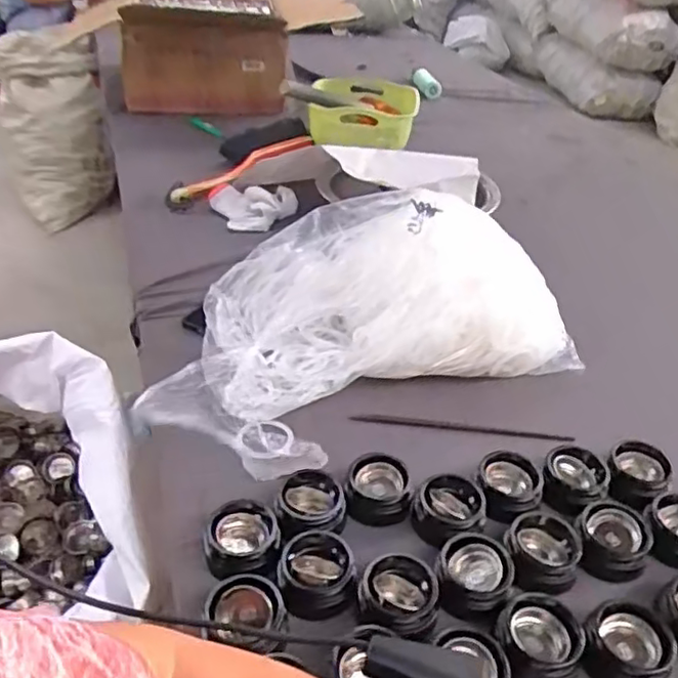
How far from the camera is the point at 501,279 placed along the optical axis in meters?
0.704

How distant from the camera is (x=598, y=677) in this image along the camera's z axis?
1.594 ft

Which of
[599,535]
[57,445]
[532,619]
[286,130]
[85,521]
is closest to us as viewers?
[532,619]

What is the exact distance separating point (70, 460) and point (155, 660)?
2.429 ft

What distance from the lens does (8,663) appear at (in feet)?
0.914

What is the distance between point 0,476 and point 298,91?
1.004m

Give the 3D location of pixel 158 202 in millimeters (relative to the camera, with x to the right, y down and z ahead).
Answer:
(-336, -255, 1200)

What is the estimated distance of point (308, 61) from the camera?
2712mm

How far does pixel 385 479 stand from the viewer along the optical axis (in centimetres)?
61.8

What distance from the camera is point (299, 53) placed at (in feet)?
8.805

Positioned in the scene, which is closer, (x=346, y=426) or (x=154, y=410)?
(x=154, y=410)

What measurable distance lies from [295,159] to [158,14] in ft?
1.923

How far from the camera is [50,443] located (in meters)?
1.036

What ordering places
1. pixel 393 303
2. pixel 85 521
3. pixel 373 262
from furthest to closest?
pixel 85 521
pixel 373 262
pixel 393 303

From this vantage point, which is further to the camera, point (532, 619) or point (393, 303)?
point (393, 303)

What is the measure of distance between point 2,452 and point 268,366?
558 millimetres

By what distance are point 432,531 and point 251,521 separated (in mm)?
164

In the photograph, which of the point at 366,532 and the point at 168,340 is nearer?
the point at 366,532

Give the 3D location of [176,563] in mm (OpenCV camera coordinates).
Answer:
(-144, 200, 573)

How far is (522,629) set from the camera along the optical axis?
0.516 metres

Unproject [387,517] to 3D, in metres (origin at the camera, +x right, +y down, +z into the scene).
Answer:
(0.045, 0.166, 0.598)

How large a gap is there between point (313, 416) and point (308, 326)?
0.403ft

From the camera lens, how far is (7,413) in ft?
3.457
